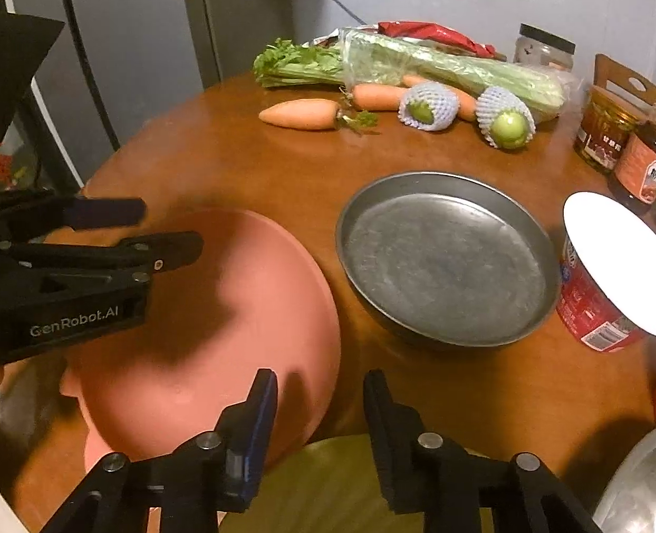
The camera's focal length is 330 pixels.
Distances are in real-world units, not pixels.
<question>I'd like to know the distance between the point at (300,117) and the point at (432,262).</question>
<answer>The vector from the point at (300,117) to the point at (432,262) has a length of 198 mm.</answer>
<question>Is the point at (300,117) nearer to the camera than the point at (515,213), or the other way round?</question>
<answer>In the comparison between the point at (515,213) and the point at (300,117), the closer to the camera is the point at (515,213).</answer>
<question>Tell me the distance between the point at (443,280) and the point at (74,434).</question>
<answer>In the real scene, the point at (443,280) and the point at (74,434) are separated by 236 mm, point to point.</answer>
